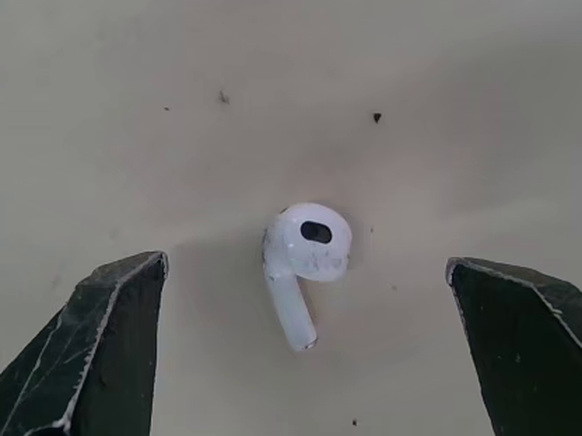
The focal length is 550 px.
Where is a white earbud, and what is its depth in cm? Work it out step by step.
Location: (307, 242)
Edges: (278, 315), (323, 207)
Apparent size = sqrt((323 - 278)^2 + (315 - 207)^2) = 117 px
Real size ≈ 2.5 cm
Depth = focal length * real size / apparent size = 550 * 2.5 / 117 = 11.8 cm
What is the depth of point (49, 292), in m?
0.12
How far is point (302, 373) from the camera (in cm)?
12.2
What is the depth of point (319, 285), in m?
0.12
